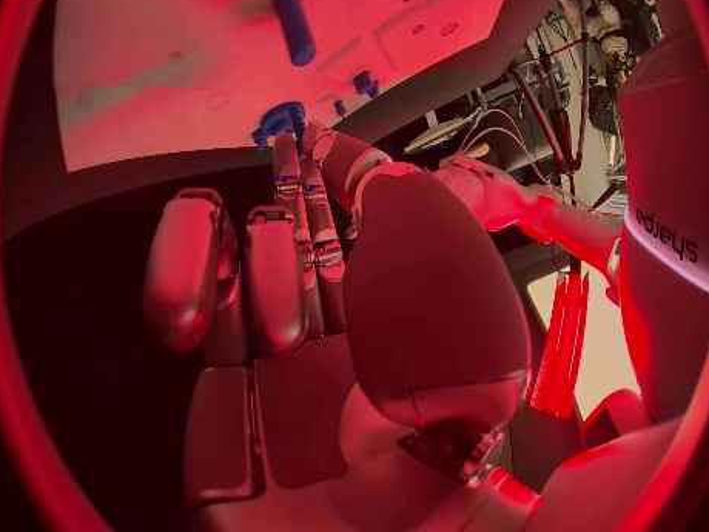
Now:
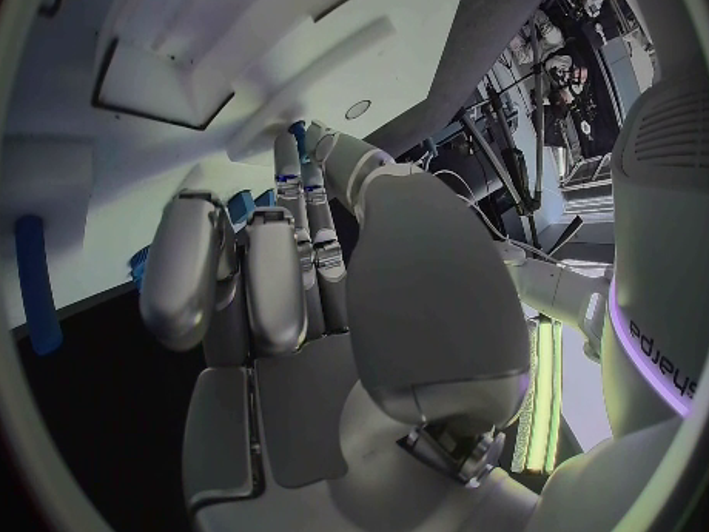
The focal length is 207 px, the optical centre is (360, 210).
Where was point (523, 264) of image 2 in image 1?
[559, 205]
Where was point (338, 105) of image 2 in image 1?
[439, 22]
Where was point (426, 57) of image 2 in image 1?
[490, 4]
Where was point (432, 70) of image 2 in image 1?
[493, 14]
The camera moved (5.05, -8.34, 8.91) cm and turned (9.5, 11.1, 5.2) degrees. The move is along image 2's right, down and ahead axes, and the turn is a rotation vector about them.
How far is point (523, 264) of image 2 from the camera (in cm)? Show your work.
In image 1: (559, 205)
Lens distortion: too large to triangulate
Estimated depth ~ 39.7 cm
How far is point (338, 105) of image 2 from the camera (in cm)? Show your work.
In image 1: (439, 22)
Lens distortion: too large to triangulate
Estimated depth ~ 13.8 cm
